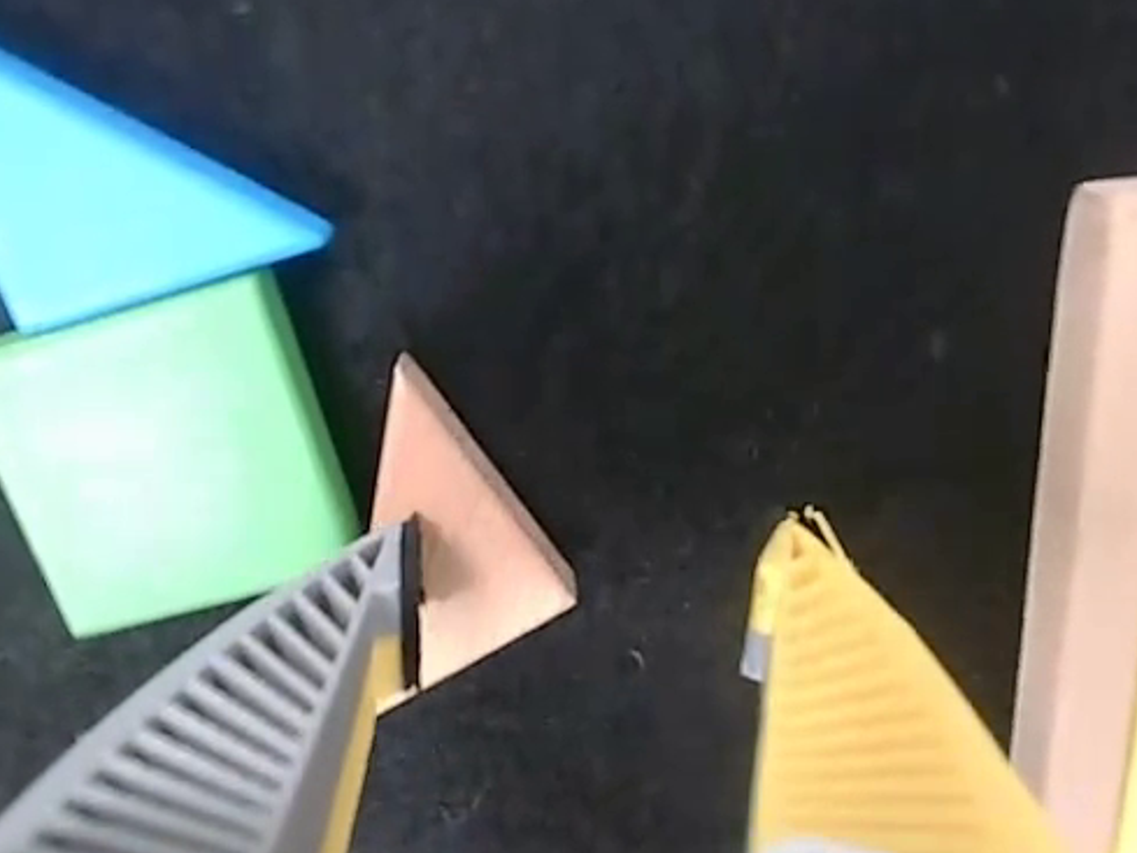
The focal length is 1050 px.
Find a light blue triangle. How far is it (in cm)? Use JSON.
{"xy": [70, 189], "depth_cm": 10.4}
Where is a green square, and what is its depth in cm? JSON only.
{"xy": [140, 449], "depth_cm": 11.2}
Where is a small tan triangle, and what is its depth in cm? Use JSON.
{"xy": [468, 540], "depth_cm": 12.2}
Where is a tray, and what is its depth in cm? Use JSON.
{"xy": [1096, 547], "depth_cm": 11.9}
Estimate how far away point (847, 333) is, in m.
0.12
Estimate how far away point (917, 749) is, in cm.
9.0
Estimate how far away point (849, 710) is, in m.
0.09
